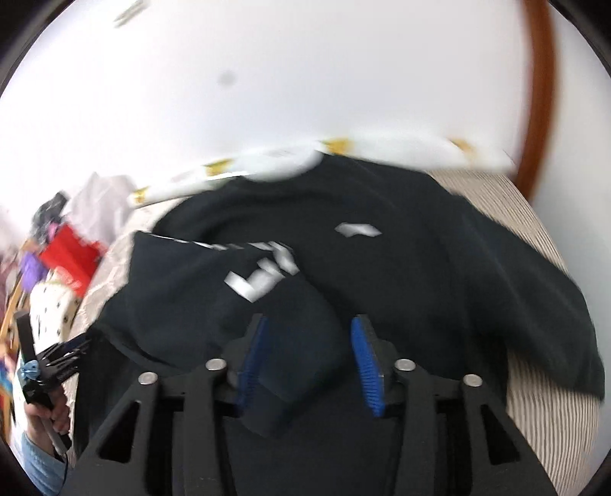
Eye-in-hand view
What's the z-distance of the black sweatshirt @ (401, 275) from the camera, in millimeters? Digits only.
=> 230
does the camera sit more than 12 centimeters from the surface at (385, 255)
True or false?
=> True.
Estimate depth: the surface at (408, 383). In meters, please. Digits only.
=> 0.066
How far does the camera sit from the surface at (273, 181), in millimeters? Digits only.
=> 388
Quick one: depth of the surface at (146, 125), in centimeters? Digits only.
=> 38.4
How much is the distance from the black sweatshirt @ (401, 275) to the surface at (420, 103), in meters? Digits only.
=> 0.331
